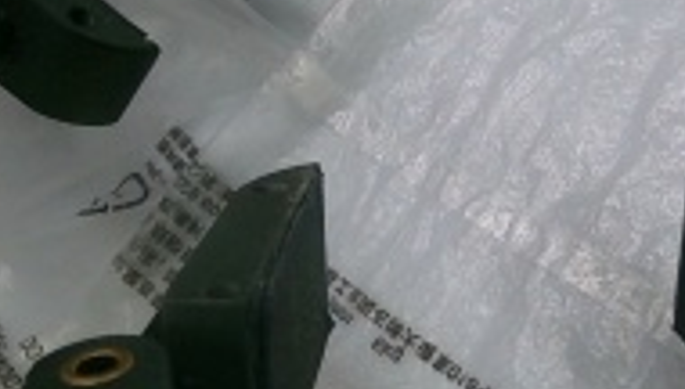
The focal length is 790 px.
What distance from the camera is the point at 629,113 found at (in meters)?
0.14

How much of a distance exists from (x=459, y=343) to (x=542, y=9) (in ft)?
0.24

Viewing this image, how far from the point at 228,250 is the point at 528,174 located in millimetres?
80

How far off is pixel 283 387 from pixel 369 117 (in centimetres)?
9.7

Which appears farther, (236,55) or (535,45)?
(236,55)

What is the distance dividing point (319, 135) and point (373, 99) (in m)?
0.01

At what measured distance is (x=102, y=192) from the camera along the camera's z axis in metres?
0.19

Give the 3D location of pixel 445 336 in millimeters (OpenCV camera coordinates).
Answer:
(19, 25, 139)

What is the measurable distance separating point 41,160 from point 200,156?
4.2 centimetres

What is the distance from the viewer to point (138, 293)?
0.17 m

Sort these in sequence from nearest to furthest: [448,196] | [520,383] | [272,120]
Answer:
[520,383] → [448,196] → [272,120]

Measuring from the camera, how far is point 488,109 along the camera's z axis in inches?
6.11

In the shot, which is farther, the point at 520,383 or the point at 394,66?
the point at 394,66

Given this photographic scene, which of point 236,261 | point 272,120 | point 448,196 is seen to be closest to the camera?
point 236,261

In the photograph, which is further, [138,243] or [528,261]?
[138,243]

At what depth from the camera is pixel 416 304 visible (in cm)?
14.4

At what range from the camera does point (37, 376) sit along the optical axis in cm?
7.0

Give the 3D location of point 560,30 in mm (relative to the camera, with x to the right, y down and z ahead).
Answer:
(45, -34, 156)

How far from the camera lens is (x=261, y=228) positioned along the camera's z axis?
3.33 inches

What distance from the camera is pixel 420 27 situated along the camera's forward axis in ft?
0.56

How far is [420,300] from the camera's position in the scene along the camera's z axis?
144 millimetres

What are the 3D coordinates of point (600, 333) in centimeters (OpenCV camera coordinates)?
(4.3, 2.3, 12.7)
